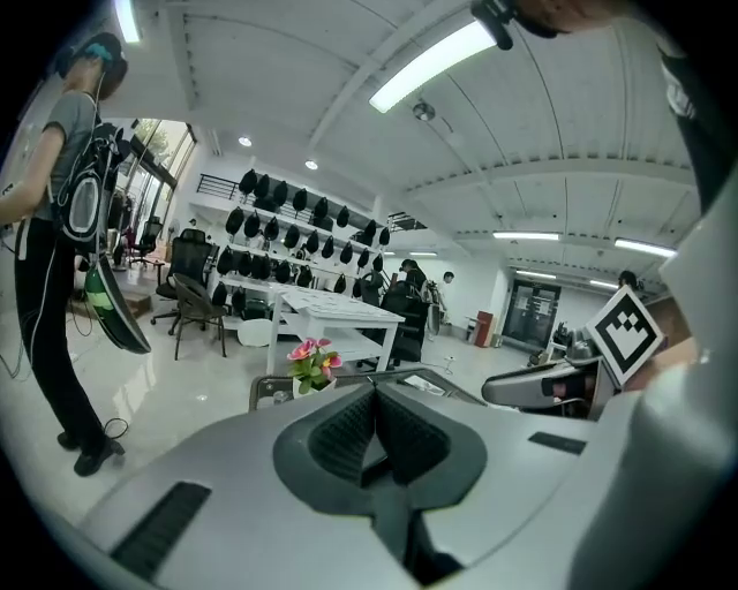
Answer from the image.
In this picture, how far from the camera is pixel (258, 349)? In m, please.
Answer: About 1.676 meters.
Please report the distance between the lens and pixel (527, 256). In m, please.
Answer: Looks like 3.725 meters.
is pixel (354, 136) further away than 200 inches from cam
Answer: no
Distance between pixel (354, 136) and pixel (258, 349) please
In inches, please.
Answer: Just about 118.0 inches.
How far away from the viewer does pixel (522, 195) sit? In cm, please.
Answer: It's 196.6 centimeters away.
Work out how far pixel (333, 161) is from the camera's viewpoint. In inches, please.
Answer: Around 91.0 inches.
